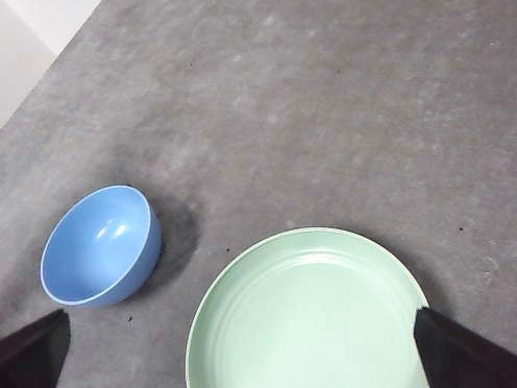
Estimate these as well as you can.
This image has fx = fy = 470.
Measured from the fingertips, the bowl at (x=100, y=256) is 43.8 centimetres away.
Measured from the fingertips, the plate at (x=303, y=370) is 27.1 centimetres away.
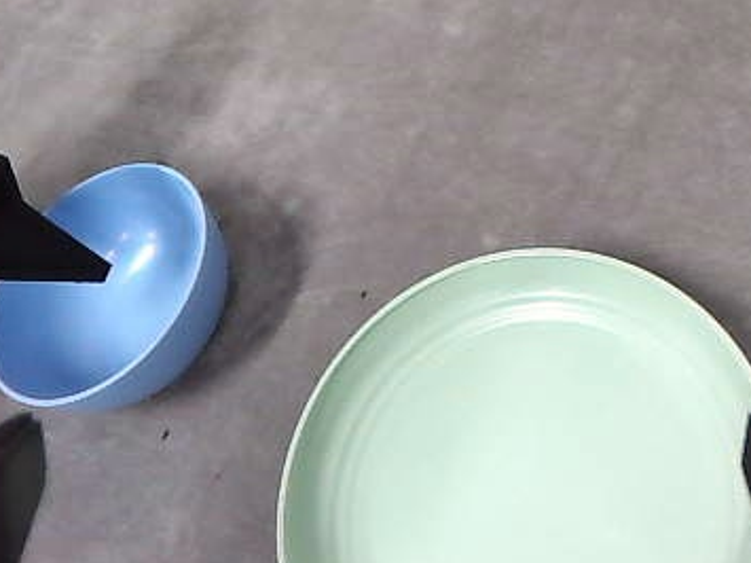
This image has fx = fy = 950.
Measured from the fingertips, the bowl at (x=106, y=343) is 42.1 centimetres away.
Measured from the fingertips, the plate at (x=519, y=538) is 27.0 centimetres away.
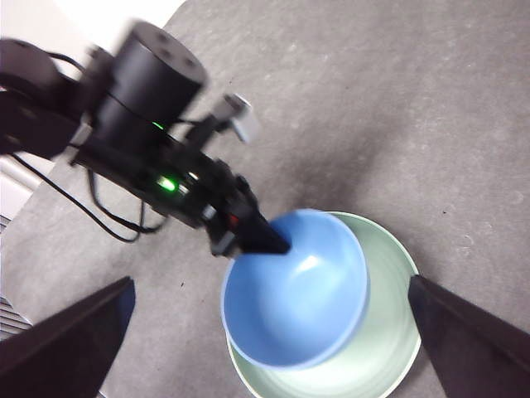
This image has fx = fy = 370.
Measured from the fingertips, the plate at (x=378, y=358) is 25.9 centimetres away.
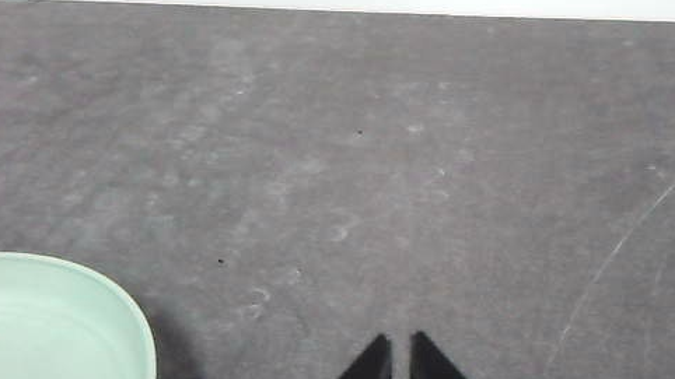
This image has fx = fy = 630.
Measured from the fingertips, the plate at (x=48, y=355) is 21.9 centimetres away.
